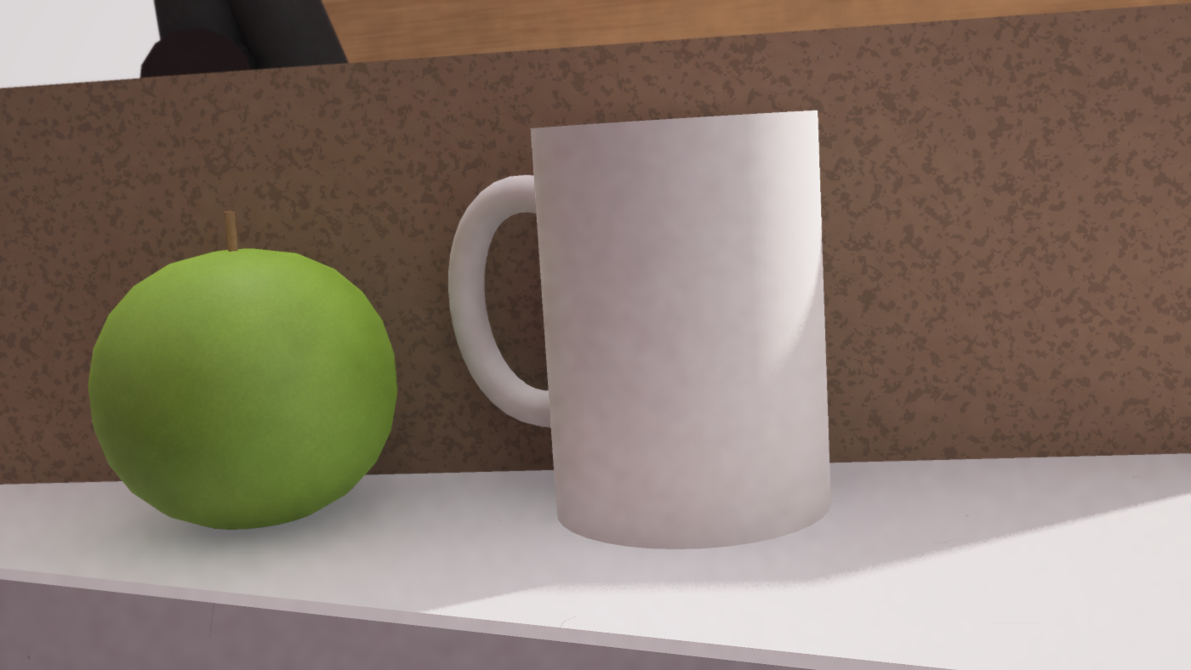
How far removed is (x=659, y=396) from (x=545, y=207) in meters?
0.053

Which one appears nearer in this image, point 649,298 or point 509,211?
point 649,298

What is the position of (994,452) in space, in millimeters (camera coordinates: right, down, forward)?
(111, 33, 360)

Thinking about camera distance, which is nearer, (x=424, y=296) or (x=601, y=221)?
(x=601, y=221)

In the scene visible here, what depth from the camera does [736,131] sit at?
286 millimetres

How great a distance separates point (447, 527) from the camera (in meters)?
0.327

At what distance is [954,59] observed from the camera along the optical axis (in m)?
0.344

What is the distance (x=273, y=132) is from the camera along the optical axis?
0.372 metres

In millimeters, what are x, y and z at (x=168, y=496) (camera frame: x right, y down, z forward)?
(-104, 39, 314)

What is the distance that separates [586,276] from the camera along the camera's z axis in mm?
298

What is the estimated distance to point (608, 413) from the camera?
30.0cm

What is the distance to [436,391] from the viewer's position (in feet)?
1.240

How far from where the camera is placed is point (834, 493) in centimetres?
33.6

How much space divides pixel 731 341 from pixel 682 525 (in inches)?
1.74

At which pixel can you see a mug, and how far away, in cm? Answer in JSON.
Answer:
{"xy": [669, 325], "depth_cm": 29.1}

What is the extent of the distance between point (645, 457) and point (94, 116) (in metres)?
0.200

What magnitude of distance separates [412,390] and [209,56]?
573mm
